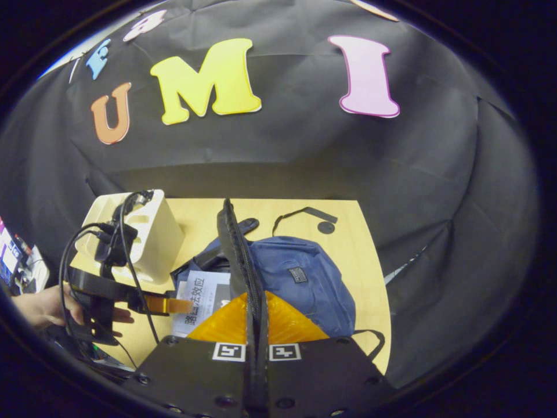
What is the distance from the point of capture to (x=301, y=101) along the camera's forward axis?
0.424 m

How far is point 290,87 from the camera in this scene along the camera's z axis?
400 millimetres

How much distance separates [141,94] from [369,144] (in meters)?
0.791

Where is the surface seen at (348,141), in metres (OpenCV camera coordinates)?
(0.206, -0.218, 0.476)

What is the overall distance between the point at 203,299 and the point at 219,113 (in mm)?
580

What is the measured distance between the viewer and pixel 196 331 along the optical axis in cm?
7.4

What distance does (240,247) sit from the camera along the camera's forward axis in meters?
0.154

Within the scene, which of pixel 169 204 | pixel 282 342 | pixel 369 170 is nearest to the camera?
pixel 282 342

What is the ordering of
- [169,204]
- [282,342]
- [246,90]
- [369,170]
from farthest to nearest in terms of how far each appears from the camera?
1. [169,204]
2. [369,170]
3. [246,90]
4. [282,342]

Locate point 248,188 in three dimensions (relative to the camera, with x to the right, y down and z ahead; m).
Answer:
(-0.109, -0.086, 0.676)

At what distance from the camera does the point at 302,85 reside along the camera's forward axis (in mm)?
389

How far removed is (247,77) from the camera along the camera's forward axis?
39.5 centimetres

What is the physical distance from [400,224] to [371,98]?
0.523m

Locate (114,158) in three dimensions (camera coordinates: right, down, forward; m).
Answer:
(-0.758, -0.283, 0.585)

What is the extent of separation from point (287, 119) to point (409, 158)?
0.396 m

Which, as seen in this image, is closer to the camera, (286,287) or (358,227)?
(286,287)

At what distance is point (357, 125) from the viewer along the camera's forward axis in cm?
43.1

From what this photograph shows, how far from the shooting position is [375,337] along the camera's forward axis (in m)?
0.280

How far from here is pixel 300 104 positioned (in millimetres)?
430

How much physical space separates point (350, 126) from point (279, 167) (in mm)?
269

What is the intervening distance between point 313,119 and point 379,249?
0.678 m

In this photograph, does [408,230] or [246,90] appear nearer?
[246,90]

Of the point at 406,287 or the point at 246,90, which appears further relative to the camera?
the point at 406,287
